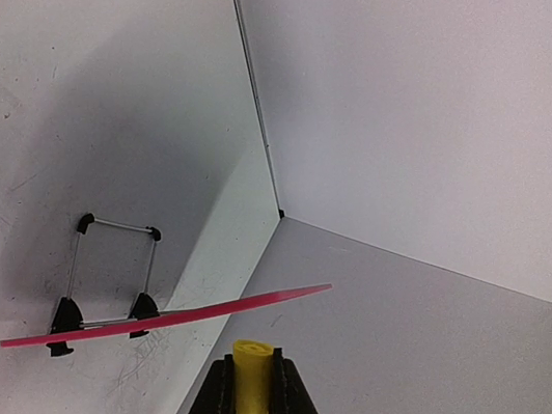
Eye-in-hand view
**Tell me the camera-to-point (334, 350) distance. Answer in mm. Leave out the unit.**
860

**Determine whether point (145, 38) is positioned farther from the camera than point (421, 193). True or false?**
false

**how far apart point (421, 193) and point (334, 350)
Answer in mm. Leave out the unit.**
450

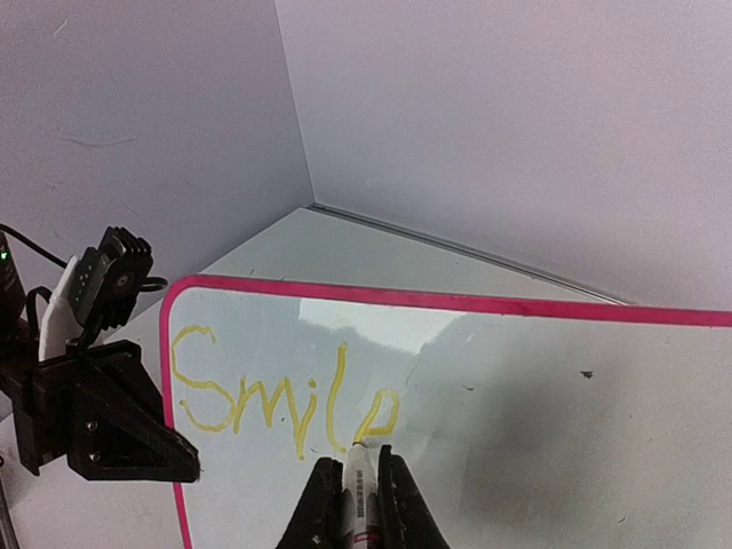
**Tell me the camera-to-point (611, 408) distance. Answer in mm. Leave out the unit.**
113

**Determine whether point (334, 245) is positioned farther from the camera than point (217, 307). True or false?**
true

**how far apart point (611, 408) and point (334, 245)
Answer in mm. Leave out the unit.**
594

